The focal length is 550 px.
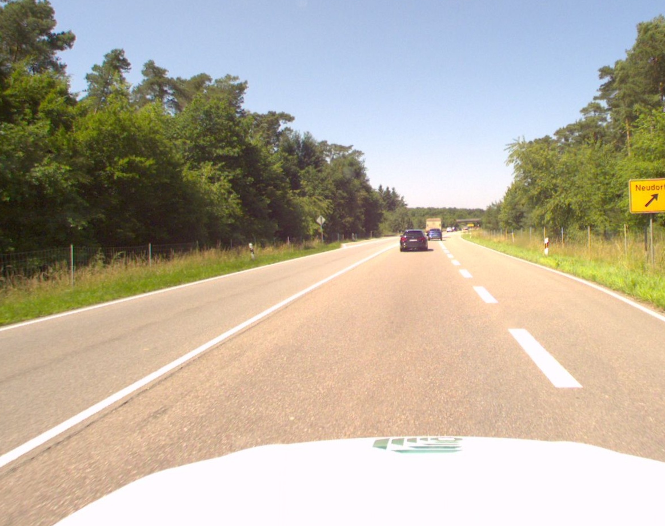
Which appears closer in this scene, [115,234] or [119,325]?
[119,325]

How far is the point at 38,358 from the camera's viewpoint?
7.49 m

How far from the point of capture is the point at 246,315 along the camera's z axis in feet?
33.6

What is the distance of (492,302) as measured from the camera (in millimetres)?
10678

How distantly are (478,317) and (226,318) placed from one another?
4366 mm

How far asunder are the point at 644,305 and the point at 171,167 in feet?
86.5

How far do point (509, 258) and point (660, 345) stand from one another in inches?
786

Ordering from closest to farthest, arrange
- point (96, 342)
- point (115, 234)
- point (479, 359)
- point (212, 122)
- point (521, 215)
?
point (479, 359) → point (96, 342) → point (115, 234) → point (212, 122) → point (521, 215)

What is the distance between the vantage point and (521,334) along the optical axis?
7.57 metres

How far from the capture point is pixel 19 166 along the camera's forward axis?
24198mm

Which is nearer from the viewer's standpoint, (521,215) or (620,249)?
(620,249)

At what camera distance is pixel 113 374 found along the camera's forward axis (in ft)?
21.2

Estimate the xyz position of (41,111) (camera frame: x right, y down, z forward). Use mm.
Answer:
(-13711, -7278, 28640)

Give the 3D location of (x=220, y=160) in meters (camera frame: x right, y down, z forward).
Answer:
(-7.83, -7.52, 41.88)

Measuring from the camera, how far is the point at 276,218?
173 ft

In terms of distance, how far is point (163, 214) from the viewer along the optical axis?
3074 cm

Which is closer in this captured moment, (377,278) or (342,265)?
(377,278)

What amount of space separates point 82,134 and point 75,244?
17.7ft

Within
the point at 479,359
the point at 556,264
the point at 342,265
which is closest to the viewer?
the point at 479,359

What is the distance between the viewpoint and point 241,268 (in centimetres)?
2283

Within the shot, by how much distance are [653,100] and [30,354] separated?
47.4m

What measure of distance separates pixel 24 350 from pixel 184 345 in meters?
2.12

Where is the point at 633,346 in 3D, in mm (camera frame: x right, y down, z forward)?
(3772, 1034, 6508)
